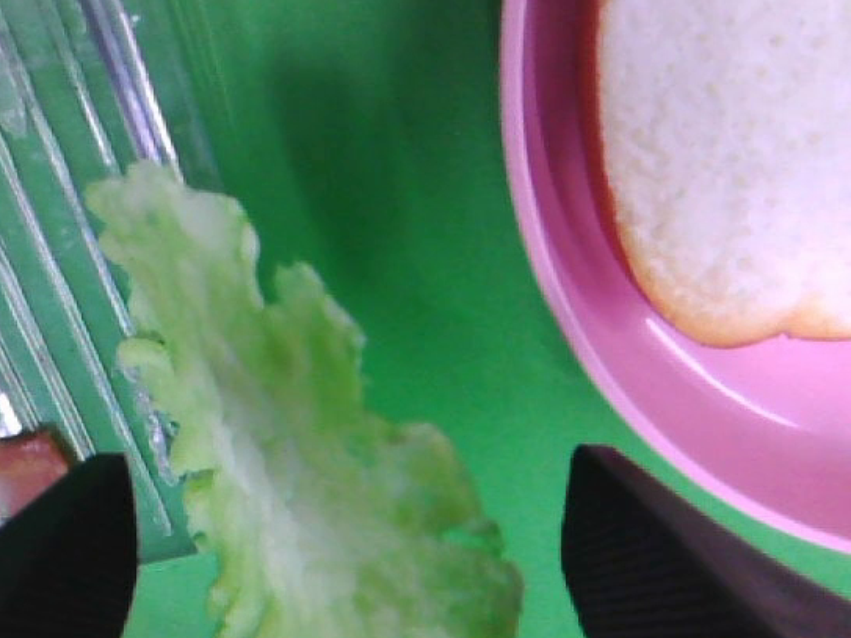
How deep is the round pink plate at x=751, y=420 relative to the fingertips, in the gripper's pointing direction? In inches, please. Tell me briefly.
Around 1.6 in to go.
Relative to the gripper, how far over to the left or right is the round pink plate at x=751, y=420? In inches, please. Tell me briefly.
Best guess: 3.4 in to the right.
